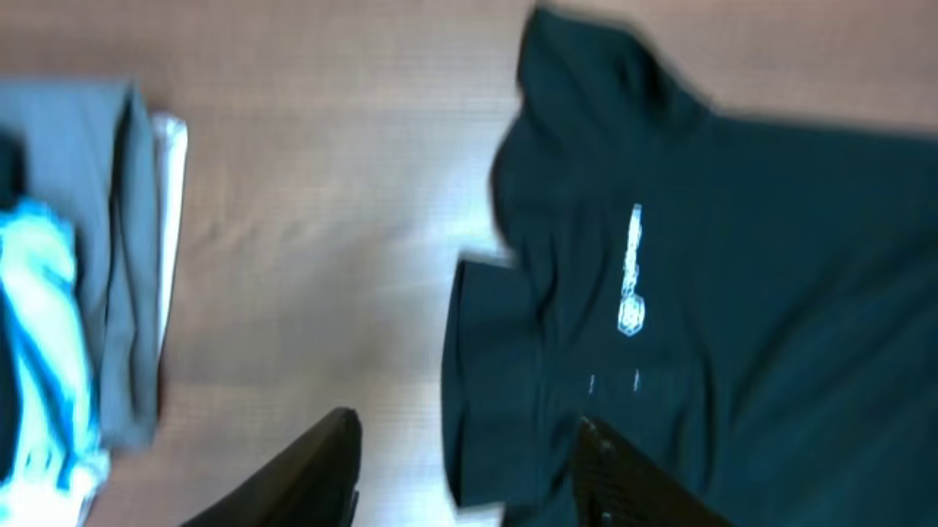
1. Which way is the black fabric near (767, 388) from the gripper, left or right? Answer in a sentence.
Relative to the end effector, the black fabric near (767, 388) falls on the right.
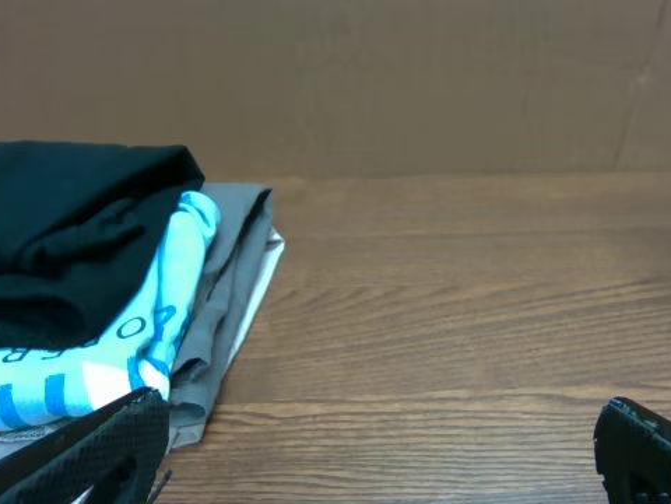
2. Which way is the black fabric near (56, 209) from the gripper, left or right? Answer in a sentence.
Relative to the end effector, the black fabric near (56, 209) falls on the left.
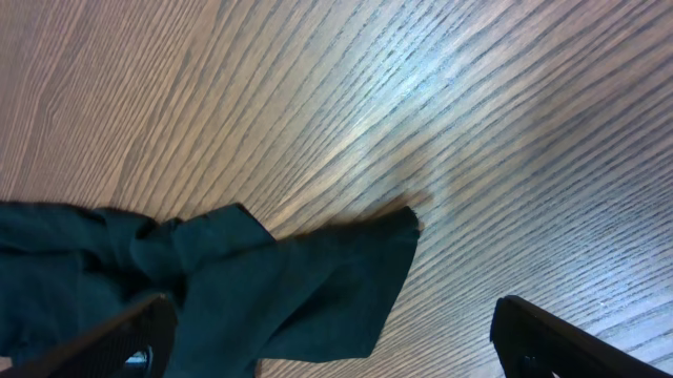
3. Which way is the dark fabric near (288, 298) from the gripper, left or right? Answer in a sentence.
Relative to the end effector, the dark fabric falls on the left.
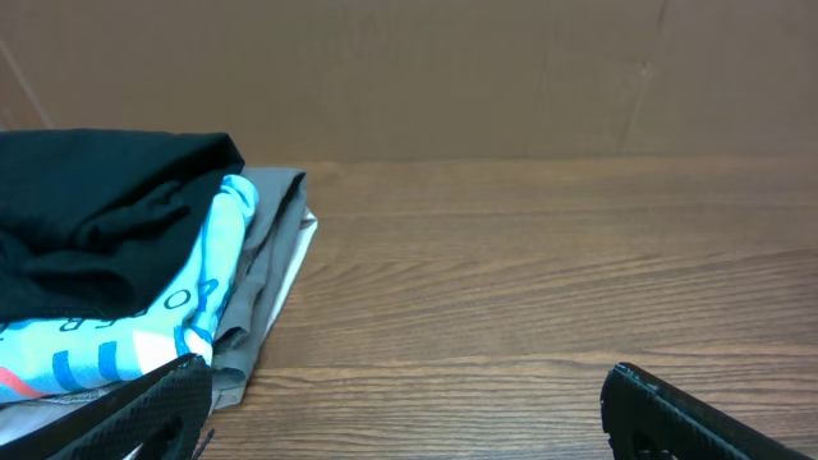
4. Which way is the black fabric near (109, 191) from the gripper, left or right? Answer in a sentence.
Relative to the end effector, the black fabric near (109, 191) falls on the left.
